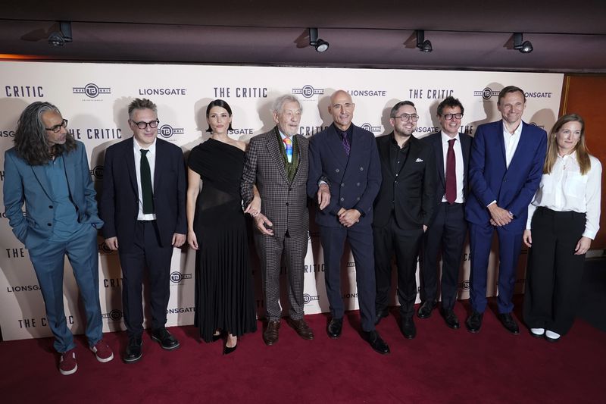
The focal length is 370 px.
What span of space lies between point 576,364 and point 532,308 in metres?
0.51

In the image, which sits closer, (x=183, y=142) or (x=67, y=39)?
(x=183, y=142)

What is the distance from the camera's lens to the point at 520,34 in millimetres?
5281

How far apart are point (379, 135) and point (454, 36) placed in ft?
10.2

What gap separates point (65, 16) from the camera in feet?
13.9

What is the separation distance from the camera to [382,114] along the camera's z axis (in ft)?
11.0

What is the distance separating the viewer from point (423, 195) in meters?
2.94

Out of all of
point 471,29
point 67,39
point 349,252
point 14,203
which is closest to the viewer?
point 14,203

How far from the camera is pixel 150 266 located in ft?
9.26

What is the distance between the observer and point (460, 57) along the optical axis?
631 centimetres

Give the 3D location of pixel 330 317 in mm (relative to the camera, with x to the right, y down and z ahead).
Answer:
(256, 1067, 3457)

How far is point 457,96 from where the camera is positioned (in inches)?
137

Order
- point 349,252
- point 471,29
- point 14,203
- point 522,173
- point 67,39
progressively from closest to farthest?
point 14,203, point 522,173, point 349,252, point 67,39, point 471,29

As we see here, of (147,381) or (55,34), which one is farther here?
(55,34)

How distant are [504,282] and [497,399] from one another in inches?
42.4

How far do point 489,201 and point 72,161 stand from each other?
3115mm

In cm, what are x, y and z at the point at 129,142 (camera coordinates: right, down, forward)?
(-126, -43, 271)

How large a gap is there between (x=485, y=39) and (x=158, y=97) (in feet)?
16.0

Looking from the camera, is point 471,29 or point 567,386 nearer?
point 567,386

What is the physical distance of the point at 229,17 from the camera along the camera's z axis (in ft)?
14.5

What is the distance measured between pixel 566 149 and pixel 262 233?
2398mm

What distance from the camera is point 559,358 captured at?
9.21 ft

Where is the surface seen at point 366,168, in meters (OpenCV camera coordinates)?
(0.48, -0.25, 2.84)
